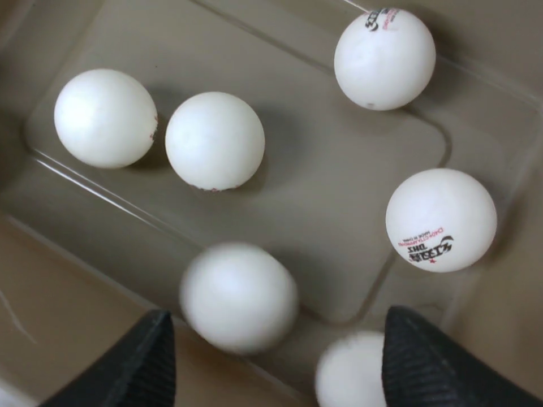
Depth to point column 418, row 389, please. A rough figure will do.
around 9 cm
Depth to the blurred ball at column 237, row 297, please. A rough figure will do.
around 18 cm
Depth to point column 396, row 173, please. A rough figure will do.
around 23 cm
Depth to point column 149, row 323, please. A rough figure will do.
around 11 cm
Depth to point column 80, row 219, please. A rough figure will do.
around 22 cm
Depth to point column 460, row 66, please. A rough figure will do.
around 24 cm
